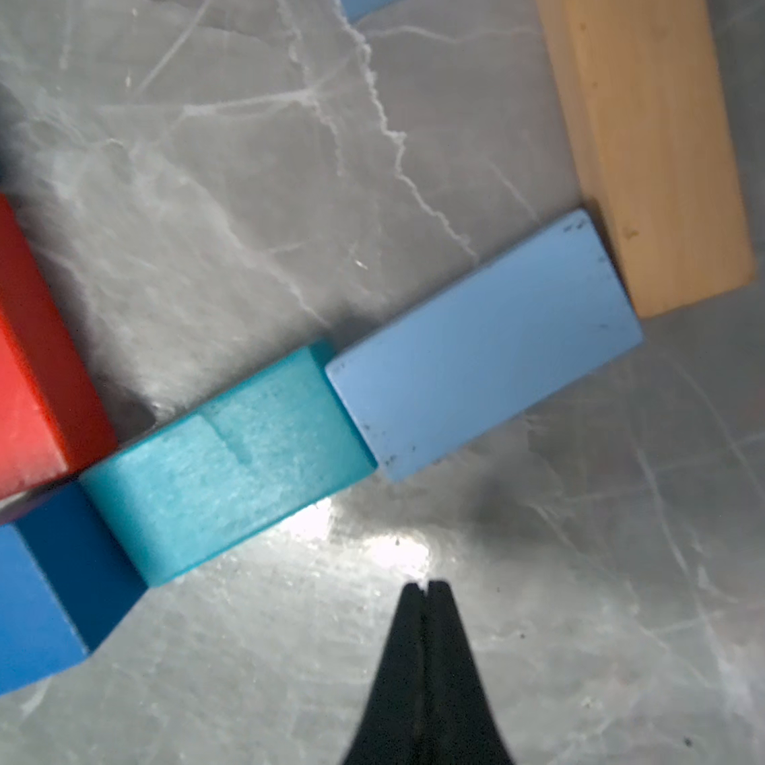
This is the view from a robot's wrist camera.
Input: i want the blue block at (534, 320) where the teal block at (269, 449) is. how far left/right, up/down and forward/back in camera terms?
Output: 5.6 cm left, 2.6 cm down and 0.6 cm forward
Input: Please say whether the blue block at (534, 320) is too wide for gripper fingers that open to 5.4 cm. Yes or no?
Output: no
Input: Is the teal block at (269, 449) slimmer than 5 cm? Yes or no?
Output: yes
